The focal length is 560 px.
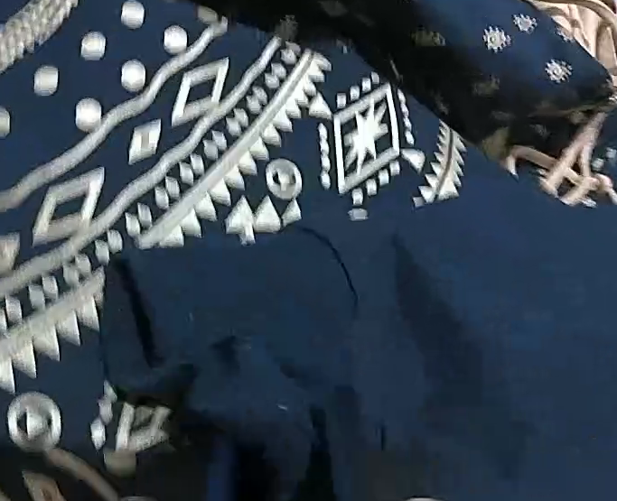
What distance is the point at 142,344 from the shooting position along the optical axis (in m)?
0.12

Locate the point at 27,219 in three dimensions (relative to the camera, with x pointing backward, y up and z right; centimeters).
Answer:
(-13.2, 0.8, -7.3)

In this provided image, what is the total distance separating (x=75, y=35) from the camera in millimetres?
158

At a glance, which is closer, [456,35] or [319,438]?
[319,438]

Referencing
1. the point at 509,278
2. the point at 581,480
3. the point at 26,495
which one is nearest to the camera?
the point at 26,495

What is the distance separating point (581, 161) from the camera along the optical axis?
0.27 metres

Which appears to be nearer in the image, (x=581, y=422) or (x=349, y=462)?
(x=349, y=462)

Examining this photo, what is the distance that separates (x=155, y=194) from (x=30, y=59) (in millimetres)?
62

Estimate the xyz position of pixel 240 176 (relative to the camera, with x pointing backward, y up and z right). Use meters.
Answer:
(-0.167, 0.023, -0.020)

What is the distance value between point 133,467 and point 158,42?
0.13m

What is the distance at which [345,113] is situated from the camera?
0.19m

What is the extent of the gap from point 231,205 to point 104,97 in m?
0.05

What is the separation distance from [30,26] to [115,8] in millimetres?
29

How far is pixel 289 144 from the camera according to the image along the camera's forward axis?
0.584ft

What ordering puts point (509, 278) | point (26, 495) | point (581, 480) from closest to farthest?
point (26, 495)
point (581, 480)
point (509, 278)

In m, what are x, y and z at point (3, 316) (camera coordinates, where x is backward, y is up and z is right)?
(-0.116, -0.015, -0.072)

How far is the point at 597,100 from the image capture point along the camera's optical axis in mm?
208

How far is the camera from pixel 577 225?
0.715 ft

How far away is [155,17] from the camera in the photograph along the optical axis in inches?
6.72

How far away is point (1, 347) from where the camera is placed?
113 millimetres

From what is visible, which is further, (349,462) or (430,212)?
(430,212)

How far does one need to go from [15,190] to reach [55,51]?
0.168ft

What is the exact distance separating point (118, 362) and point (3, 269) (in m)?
0.04
